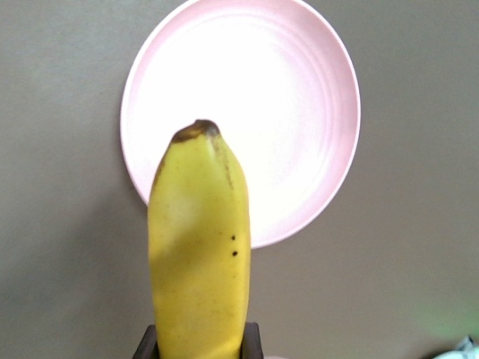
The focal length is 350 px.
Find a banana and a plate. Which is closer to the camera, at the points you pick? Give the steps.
Banana: at (198, 209), depth: about 10.5 cm
Plate: at (261, 67), depth: about 27.4 cm
Compare the depths: 10.5 < 27.4
Closer to the camera: banana
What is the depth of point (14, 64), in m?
0.229
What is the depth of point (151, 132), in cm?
25.7
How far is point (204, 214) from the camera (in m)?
0.105
